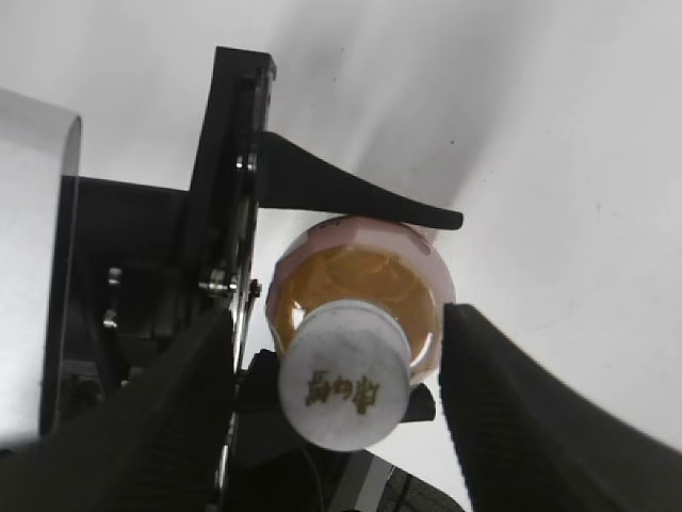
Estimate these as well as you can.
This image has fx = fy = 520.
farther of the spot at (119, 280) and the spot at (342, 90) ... the spot at (342, 90)
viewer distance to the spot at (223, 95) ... 17.4cm
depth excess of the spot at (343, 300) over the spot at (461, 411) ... 2.9cm
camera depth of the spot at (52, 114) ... 10.8cm
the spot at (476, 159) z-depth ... 31.8cm
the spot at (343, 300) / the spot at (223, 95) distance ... 8.5cm
